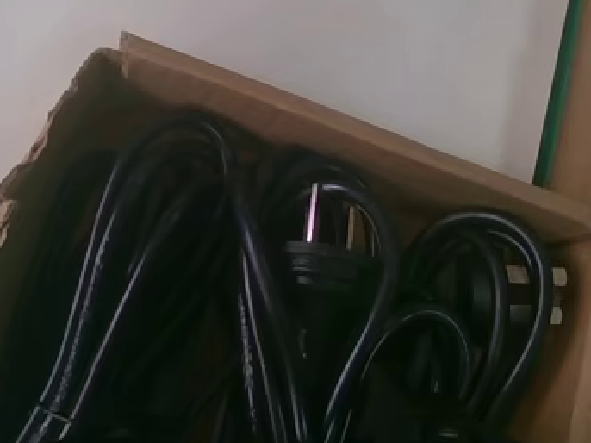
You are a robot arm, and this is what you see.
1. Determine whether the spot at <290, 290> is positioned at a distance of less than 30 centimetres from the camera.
yes
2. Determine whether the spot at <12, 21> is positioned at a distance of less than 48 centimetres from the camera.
yes
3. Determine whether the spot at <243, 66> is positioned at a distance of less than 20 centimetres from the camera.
no
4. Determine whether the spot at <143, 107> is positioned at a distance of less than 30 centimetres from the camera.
yes
